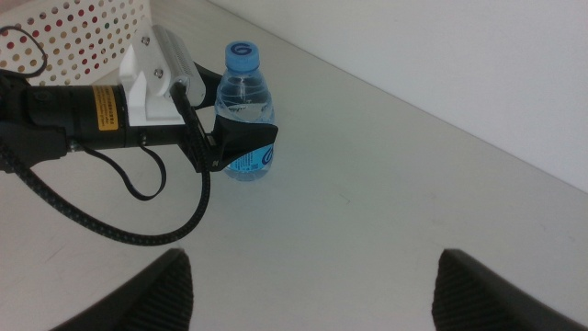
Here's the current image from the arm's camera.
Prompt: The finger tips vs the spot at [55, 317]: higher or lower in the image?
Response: higher

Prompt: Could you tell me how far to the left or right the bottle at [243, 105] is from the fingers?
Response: left: 58 millimetres

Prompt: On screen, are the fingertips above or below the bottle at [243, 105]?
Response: below

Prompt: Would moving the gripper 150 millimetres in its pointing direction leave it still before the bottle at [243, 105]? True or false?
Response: true

